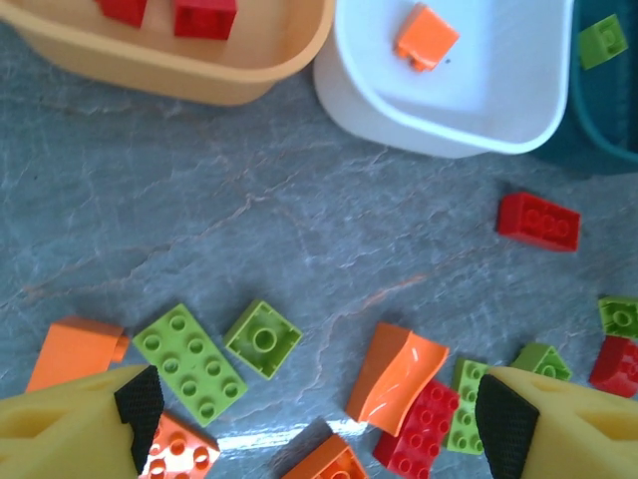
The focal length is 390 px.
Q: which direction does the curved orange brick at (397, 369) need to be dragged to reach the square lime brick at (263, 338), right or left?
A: left
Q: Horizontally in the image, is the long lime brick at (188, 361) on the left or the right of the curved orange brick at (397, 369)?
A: left
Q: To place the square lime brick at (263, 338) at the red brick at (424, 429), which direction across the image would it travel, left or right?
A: right
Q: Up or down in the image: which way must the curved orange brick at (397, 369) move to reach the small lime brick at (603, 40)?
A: up
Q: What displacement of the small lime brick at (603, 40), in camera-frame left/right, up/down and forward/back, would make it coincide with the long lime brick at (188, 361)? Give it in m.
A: left: 0.314 meters, down: 0.236 meters, back: 0.117 meters
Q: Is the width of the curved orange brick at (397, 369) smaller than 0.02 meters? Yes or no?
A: no
